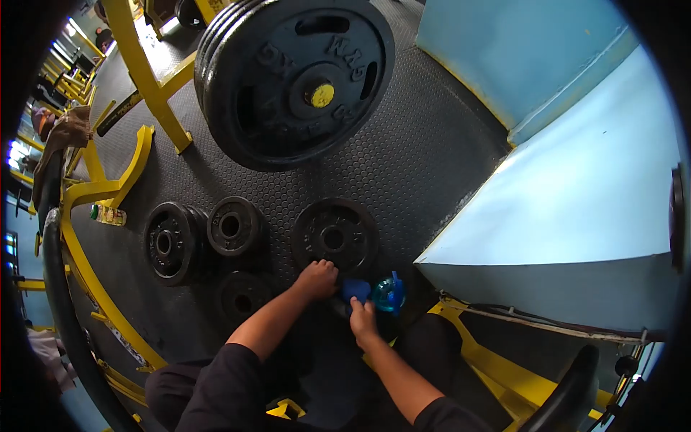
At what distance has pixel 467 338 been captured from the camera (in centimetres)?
52.6

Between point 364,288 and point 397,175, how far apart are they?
0.362 metres

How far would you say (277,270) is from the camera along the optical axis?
2.051ft

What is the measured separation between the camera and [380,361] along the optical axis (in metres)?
0.358

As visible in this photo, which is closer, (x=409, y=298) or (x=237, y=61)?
(x=237, y=61)

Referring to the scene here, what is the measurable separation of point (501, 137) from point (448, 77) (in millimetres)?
345

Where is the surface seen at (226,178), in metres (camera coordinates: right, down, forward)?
(-0.408, -0.136, 0.666)

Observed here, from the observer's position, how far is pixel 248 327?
299mm

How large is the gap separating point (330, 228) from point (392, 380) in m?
0.416

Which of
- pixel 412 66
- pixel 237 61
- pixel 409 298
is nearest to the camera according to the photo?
pixel 237 61

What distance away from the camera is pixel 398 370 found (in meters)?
0.341

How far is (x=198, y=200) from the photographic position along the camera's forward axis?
0.658 m

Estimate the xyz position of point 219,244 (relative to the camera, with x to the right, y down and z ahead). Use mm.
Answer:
(-326, 65, 498)

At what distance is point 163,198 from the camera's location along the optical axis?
2.175ft

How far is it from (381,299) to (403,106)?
65.4 centimetres

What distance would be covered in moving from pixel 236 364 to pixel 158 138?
1.027 metres

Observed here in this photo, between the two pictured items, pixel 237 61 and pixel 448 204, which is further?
pixel 448 204

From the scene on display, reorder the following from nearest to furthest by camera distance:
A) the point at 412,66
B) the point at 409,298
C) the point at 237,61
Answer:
the point at 237,61 < the point at 409,298 < the point at 412,66

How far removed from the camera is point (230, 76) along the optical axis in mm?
198

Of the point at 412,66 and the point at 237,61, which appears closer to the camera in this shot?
the point at 237,61

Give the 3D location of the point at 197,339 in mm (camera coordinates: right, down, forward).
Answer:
(-568, 458, 608)

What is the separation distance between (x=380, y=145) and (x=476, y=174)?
367 mm

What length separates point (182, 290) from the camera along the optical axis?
1.969 ft
